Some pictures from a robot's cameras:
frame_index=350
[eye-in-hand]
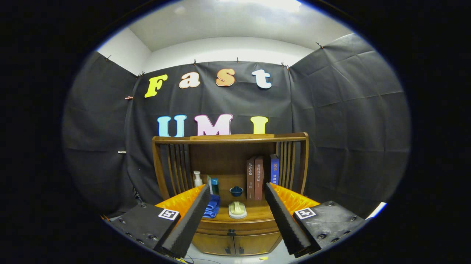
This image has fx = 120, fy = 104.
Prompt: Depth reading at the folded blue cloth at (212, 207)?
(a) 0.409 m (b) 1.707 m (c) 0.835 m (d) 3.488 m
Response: a

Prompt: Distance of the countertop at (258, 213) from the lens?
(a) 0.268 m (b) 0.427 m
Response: b

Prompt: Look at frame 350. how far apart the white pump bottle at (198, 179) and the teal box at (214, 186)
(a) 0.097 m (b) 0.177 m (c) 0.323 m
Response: a

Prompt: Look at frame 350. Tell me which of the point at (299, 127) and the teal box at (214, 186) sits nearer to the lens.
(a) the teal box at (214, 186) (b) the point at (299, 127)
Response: a

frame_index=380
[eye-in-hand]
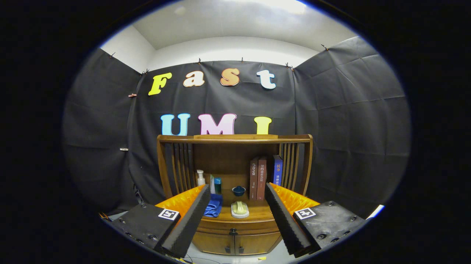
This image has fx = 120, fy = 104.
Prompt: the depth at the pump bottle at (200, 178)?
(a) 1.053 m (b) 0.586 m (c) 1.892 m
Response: b

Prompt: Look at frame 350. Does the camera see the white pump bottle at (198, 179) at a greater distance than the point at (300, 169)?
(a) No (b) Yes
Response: b

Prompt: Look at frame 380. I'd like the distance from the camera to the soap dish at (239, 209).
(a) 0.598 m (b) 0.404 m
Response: b

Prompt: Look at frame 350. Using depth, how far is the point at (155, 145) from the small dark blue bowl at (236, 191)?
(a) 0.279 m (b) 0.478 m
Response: b

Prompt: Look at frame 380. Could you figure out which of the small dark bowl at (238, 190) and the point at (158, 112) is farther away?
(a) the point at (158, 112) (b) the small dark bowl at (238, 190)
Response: a

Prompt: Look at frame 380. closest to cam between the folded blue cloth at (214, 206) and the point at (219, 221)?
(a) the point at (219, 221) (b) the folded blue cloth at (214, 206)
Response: a

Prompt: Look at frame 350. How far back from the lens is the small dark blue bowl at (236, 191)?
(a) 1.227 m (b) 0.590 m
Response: b

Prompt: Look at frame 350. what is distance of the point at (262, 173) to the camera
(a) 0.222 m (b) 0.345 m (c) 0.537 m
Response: c

